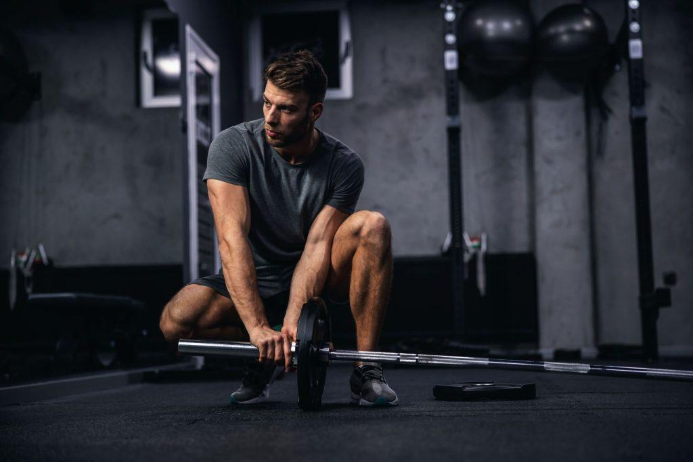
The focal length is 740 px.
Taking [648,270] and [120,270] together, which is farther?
[120,270]

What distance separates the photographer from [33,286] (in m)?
4.84

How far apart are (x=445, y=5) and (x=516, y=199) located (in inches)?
61.1

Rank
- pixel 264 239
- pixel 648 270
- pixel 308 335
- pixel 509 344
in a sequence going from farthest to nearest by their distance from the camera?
pixel 509 344 → pixel 648 270 → pixel 264 239 → pixel 308 335

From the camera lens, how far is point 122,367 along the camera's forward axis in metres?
3.71

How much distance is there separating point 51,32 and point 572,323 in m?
4.09

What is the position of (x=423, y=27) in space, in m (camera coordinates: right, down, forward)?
(0.56, -1.48, 5.36)

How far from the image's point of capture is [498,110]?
5.26 m

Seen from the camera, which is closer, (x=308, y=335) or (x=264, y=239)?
(x=308, y=335)

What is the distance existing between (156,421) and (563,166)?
12.7 feet

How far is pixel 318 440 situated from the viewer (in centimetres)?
137

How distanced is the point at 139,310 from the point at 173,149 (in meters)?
1.72

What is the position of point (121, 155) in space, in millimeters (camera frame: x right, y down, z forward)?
(-1623, -547, 5336)

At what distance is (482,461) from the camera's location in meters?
1.14

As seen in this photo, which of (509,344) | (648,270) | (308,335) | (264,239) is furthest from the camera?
(509,344)

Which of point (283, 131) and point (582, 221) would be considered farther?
point (582, 221)

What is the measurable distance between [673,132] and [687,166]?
25 centimetres

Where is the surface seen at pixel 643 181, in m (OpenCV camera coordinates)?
(1.72, -0.29, 4.28)

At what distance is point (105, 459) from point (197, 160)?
2913 mm

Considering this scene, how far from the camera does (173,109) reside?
17.5 ft

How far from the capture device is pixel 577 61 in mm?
4691

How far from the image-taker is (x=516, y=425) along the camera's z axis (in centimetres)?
154

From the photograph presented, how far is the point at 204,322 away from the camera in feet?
6.66
